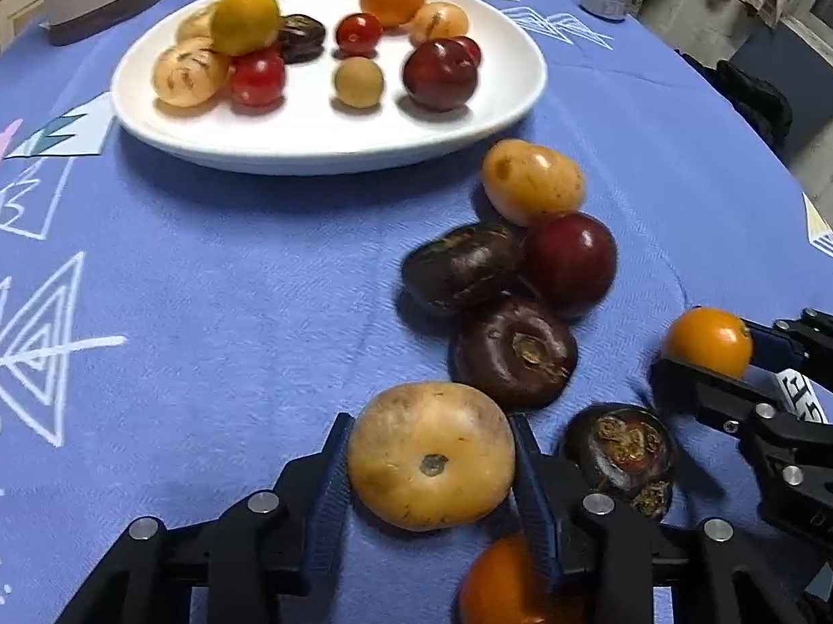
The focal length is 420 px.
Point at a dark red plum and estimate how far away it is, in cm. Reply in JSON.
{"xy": [569, 261], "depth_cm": 13.9}
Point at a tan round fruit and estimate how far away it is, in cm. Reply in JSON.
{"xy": [431, 455], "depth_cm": 9.6}
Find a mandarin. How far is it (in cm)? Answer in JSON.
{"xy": [512, 610], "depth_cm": 7.9}
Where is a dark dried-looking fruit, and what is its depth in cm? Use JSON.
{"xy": [620, 457], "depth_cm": 11.7}
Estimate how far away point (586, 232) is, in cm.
14.2
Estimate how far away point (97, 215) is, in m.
0.15
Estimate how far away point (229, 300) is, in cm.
14.2
